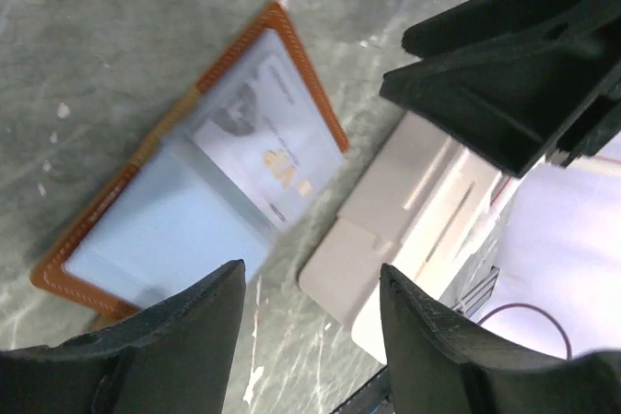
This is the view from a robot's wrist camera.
**gripper pushed 6.4 inches where it points... still short of the pale VIP card at x=262, y=136?**
No

**Sideways distance, fingertips to the brown card holder at x=51, y=278 (inches)? No need to be exact.**
left 4

**Would you say the pale VIP card at x=262, y=136 is left or right of the gripper?**
left

